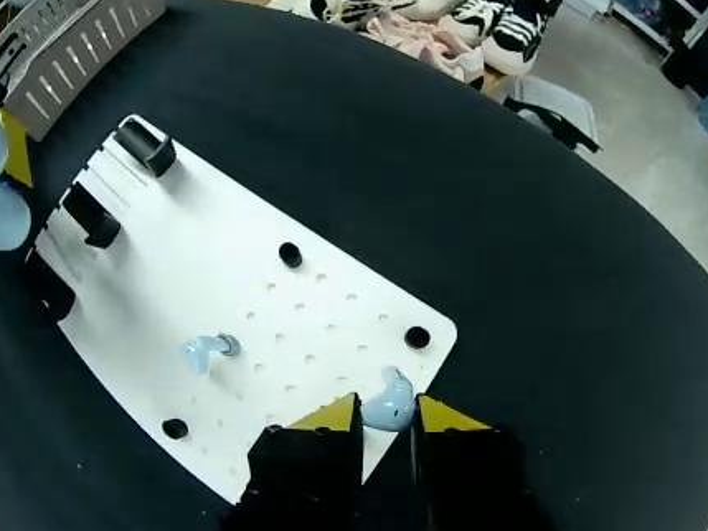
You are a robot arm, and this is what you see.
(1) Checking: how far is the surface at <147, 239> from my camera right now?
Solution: The camera is 19.6 cm from the surface at <147, 239>.
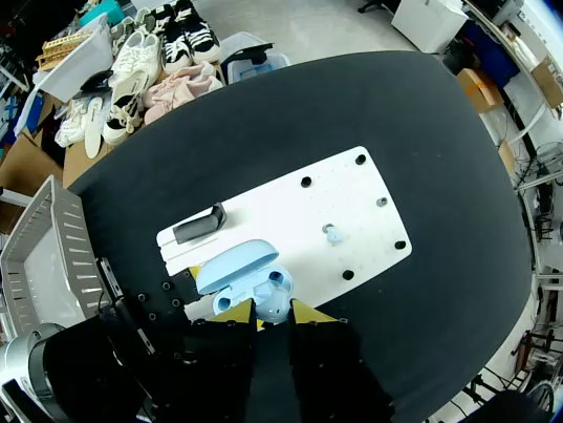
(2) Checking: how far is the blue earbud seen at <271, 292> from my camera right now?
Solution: The camera is 10.5 cm from the blue earbud seen at <271, 292>.
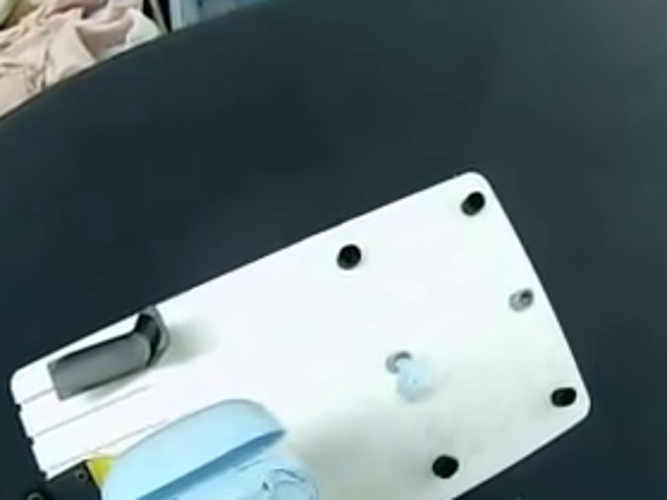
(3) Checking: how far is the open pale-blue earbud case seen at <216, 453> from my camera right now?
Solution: The camera is 10.1 cm from the open pale-blue earbud case seen at <216, 453>.
